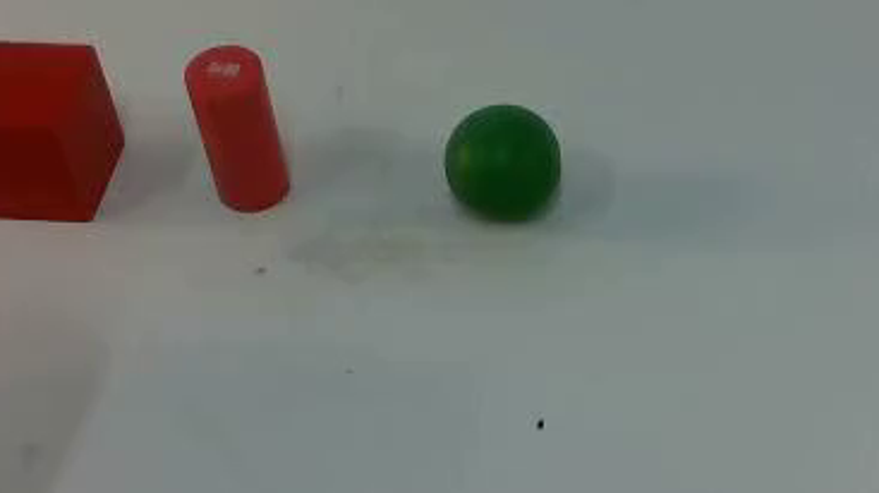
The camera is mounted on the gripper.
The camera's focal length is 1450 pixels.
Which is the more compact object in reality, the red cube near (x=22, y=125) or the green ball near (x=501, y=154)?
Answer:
the green ball
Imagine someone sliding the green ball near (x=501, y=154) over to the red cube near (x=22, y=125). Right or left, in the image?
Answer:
left
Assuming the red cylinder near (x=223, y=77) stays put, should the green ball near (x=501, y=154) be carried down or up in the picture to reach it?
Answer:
up
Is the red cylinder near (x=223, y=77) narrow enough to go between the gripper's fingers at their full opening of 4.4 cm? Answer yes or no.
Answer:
yes
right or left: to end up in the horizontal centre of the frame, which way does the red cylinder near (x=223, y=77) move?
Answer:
right
